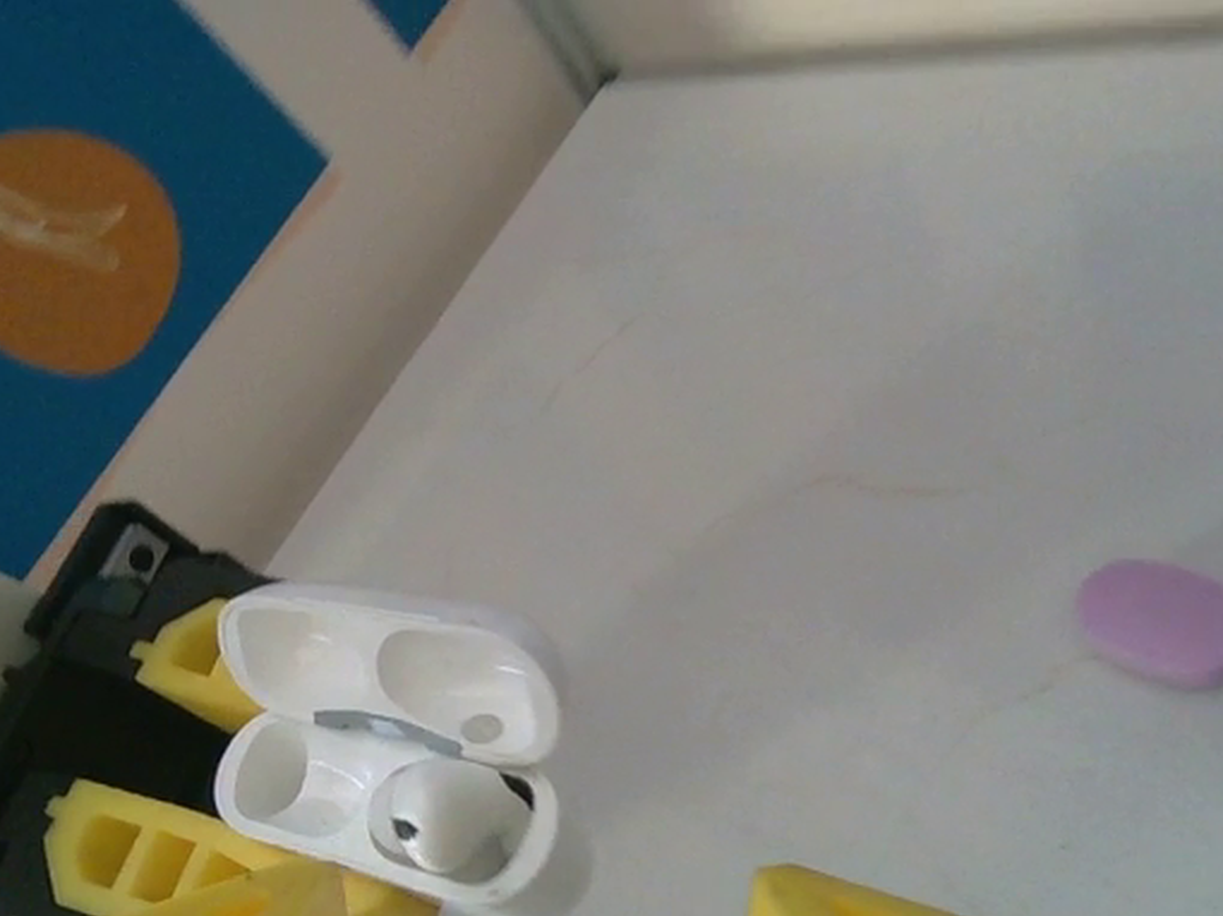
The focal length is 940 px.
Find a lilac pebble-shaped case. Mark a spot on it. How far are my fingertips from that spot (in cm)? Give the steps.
Where the fingertips would meet: pixel (546, 908), depth ≈ 9.4 cm
Lilac pebble-shaped case: pixel (1166, 624), depth ≈ 35.1 cm
Ahead = object depth − fingertip depth = 35.1 − 9.4 = 25.7 cm
Right of the fingertips ≈ 23.8 cm
Down from the fingertips ≈ -1.2 cm
Straight-line distance = √(ahead² + right² + down²) = √(25.7² + 23.8² + (-1.2)²) = 35.0 cm
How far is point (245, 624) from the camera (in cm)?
14.8
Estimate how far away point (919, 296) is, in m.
0.518
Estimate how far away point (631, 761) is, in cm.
48.4
